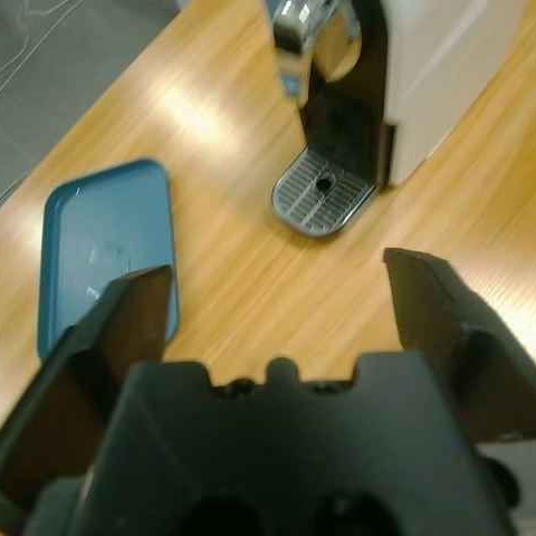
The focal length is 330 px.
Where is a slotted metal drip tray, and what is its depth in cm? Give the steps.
Position in the image: (318, 195)
Endpoints: (295, 228), (340, 167)
Span in the image = sqrt((340 - 295)**2 + (228 - 167)**2) = 76 px
True span ~ 7.4 cm
Distance = focal length * true span / span in the image = 330 * 7.4 / 76 = 32.1 cm
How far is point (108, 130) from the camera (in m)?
0.445
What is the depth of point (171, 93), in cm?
43.6
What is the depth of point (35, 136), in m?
1.693
